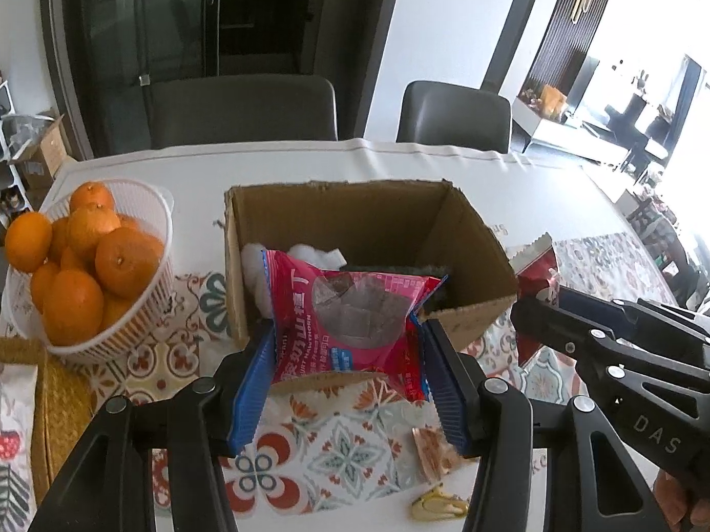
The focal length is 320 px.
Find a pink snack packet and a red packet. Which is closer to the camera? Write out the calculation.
Pink snack packet: at (336, 322), depth: about 10.8 cm
Red packet: at (536, 264), depth: about 13.3 cm
Depths: 10.8 < 13.3
Closer: pink snack packet
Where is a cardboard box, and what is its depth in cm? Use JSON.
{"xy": [382, 222], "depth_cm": 34.1}
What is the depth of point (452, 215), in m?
0.331
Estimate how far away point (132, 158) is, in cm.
48.6
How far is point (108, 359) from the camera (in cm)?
26.3
